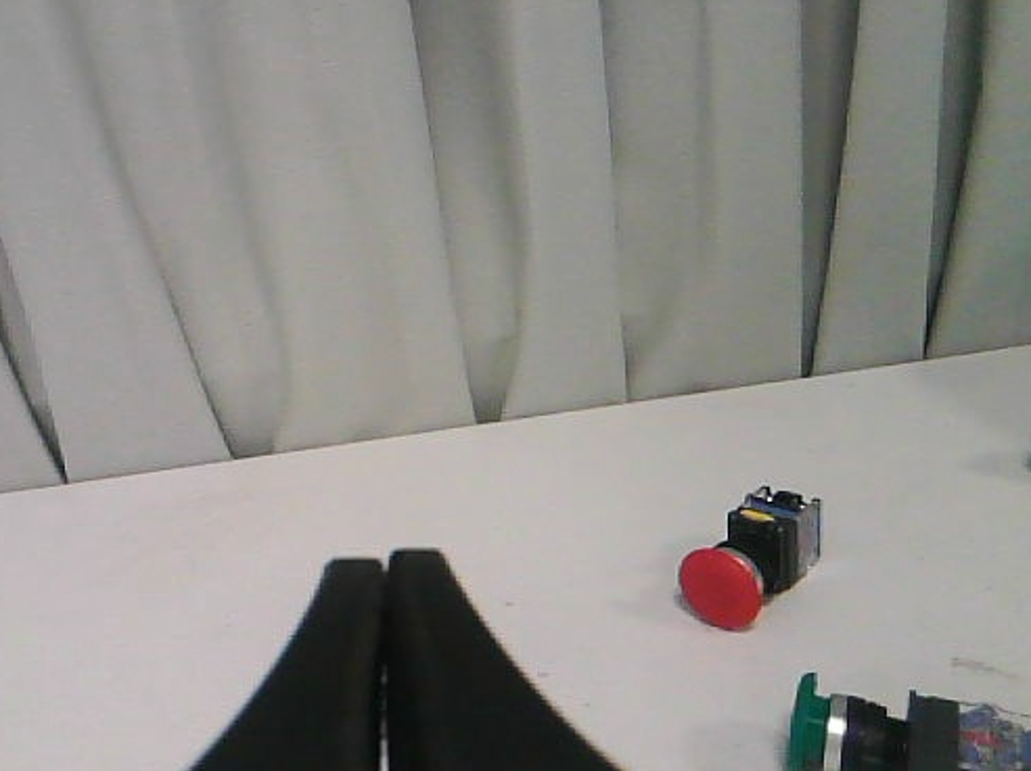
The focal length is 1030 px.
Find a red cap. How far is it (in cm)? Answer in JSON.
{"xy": [720, 581], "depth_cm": 43.5}
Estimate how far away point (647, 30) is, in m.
0.563
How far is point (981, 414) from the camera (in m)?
0.601
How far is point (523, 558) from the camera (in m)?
0.512
